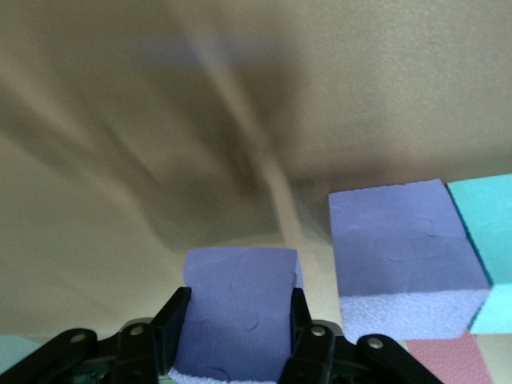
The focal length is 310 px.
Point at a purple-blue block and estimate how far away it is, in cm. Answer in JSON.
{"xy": [413, 283], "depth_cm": 13.0}
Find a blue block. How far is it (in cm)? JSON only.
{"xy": [482, 200], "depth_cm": 15.1}
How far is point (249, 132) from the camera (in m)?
0.146
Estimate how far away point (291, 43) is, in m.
0.115
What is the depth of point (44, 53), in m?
0.123
